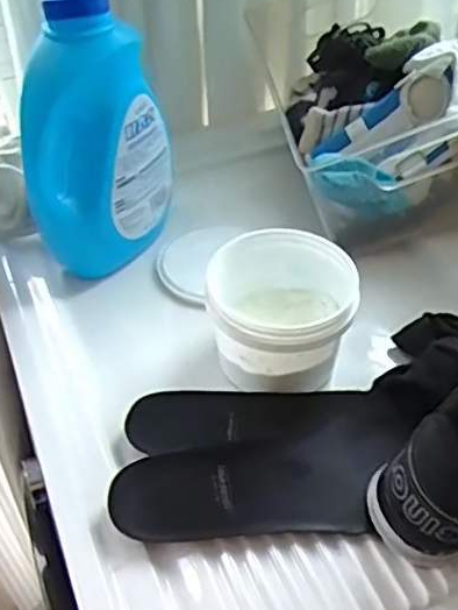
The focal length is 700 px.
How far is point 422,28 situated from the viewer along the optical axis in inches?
30.70

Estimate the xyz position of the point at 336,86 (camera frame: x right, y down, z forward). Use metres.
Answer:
(0.124, -0.251, 0.804)

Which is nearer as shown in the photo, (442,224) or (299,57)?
(442,224)

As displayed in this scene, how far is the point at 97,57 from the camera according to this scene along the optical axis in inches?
24.11

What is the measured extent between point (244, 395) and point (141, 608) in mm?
188

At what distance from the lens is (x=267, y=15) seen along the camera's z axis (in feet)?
2.829

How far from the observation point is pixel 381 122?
0.728 m

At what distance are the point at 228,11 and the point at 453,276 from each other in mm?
420

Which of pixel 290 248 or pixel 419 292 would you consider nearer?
pixel 290 248

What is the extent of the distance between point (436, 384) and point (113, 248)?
1.229ft

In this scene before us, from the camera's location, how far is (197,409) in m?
0.588

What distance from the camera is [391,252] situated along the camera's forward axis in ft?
2.485

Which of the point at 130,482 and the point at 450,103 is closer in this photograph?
the point at 130,482

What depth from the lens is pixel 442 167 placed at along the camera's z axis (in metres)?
0.688

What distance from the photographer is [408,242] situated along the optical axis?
75.2cm

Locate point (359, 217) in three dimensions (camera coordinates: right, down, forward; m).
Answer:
(0.133, -0.089, 0.712)

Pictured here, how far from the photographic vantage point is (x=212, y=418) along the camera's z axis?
1.923 feet

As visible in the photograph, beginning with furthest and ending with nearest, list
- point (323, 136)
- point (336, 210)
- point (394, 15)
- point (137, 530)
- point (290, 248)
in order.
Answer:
point (394, 15) > point (323, 136) > point (336, 210) > point (290, 248) > point (137, 530)

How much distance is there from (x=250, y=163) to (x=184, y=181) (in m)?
0.091

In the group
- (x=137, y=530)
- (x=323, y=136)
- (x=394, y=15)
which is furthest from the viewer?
(x=394, y=15)

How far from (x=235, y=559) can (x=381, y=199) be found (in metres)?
0.380

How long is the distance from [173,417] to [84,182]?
0.861 feet

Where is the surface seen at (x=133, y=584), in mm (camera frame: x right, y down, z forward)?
(-68, 197, 490)
